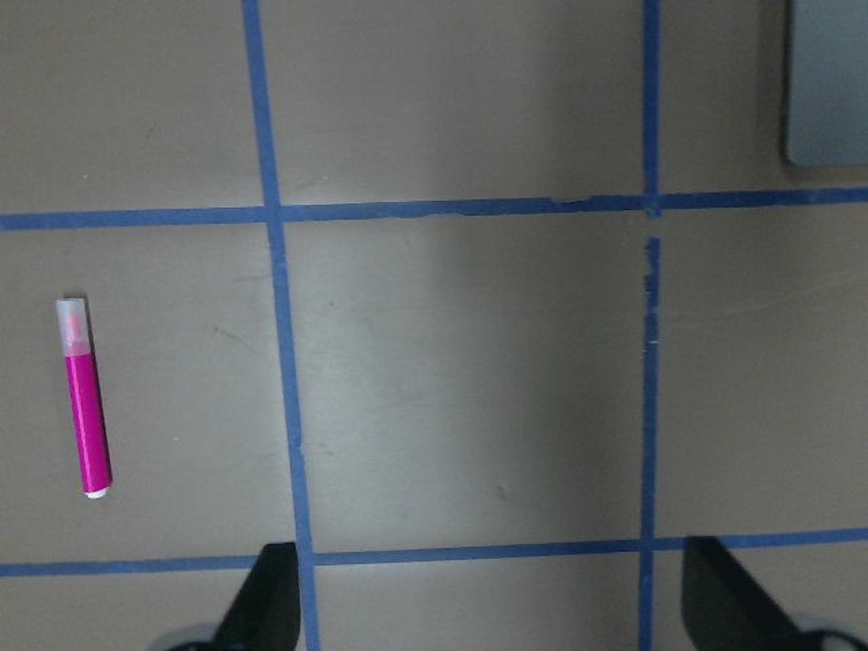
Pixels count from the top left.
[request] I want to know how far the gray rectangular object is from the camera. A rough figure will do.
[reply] 38 cm
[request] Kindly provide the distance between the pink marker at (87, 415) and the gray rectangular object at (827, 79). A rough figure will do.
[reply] 51 cm
